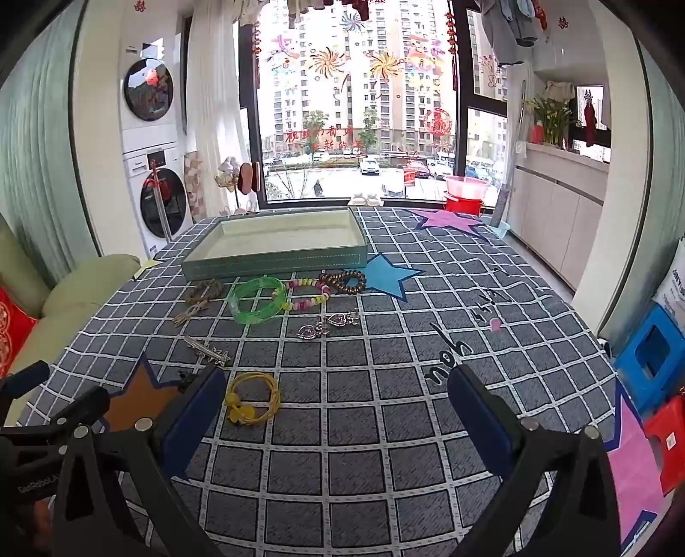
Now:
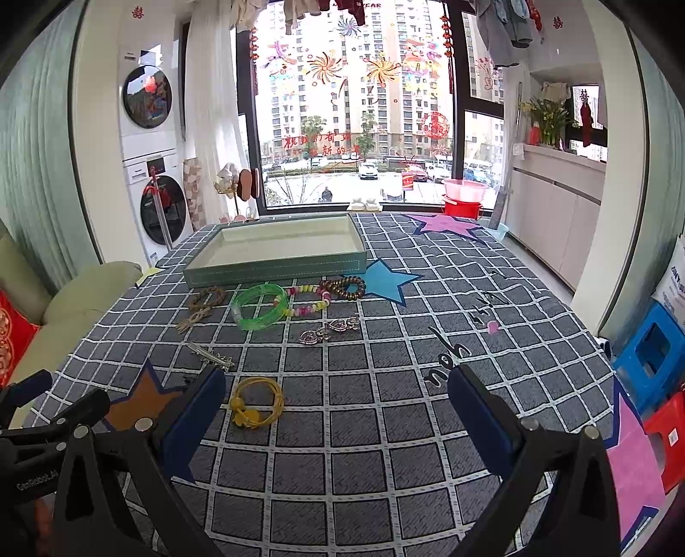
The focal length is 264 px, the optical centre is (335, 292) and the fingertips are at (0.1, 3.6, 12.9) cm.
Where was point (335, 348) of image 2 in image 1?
[334, 344]
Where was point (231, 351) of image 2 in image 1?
[228, 346]
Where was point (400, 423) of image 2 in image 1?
[400, 422]
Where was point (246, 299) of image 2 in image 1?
[244, 292]
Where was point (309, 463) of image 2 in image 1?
[306, 462]
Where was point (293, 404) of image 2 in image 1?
[290, 401]
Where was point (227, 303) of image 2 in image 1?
[224, 296]
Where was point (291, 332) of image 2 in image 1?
[289, 326]
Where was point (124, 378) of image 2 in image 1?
[119, 372]
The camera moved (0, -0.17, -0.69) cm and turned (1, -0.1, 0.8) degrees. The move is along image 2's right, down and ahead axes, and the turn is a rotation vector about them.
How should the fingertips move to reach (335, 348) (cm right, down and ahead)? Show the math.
Match in image 1: (334, 344)
Lens distortion: small
Corrected for the turn = (334, 344) rotated by (-1, 0.1, -0.8) degrees = (335, 349)
Parallax in y = 349 − 348 = 1 px, too small to triangulate
Depth by eye ≈ 26.5 cm
Right of the camera = (x − centre x) × depth ÷ focal length = (335 − 335) × 26.5 ÷ 264 = 0.0 cm
Down from the camera = (y − centre y) × depth ÷ focal length = (348 − 292) × 26.5 ÷ 264 = 5.6 cm
Offset = (right, down, depth) − fingertips = (0.0, 5.6, 26.5) − (0.1, 3.6, 12.9) = (-0.1, 2.0, 13.6) cm
Between the fingers? no
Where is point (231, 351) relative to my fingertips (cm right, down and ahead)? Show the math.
Match in image 1: (228, 346)
Lens distortion: small
Corrected for the turn = (228, 346) rotated by (-1, 0.1, -0.8) degrees = (229, 352)
Parallax in x = 229 − 231 = -2 px, too small to triangulate
Depth by eye ≈ 26.3 cm
Right of the camera ≈ -11.1 cm
Down from the camera ≈ 6.4 cm
Offset = (right, down, depth) − fingertips = (-11.1, 6.4, 26.3) − (0.1, 3.6, 12.9) = (-11.2, 2.8, 13.4) cm
Between the fingers? no
